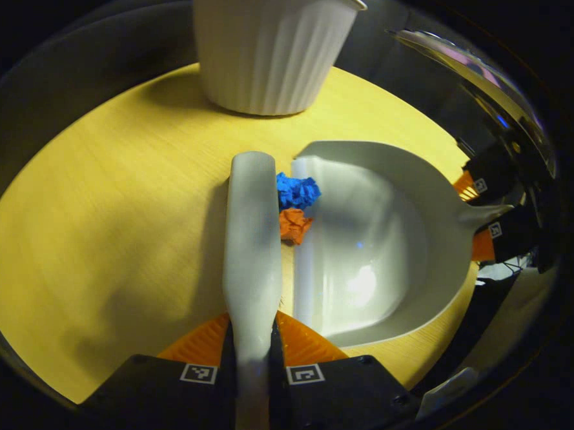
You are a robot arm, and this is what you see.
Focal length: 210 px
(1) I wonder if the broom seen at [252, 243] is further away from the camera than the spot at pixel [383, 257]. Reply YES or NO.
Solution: NO
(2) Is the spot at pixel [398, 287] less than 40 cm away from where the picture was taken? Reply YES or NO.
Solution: YES
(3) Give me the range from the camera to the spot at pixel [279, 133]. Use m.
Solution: 0.240 m
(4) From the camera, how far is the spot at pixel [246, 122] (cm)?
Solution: 23.9 cm
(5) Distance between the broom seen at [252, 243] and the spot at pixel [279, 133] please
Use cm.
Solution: 18.1 cm
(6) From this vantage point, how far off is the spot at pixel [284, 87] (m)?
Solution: 0.201 m
